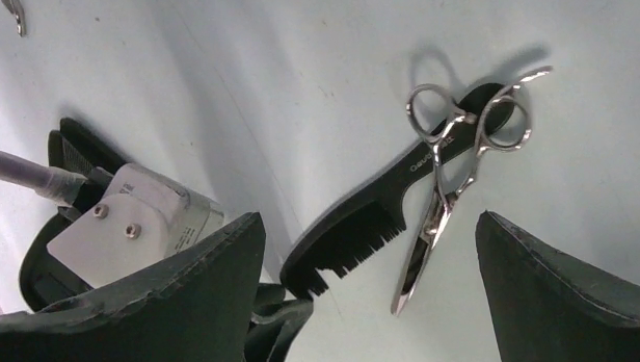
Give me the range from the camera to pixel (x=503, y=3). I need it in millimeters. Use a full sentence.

The camera sees pixel (x=503, y=3) at a depth of 181 millimeters.

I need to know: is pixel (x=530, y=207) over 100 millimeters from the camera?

yes

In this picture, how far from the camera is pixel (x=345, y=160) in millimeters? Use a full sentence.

Measured from the camera, pixel (x=345, y=160) is 259 millimeters away.

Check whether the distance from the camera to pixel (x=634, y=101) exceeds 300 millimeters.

no

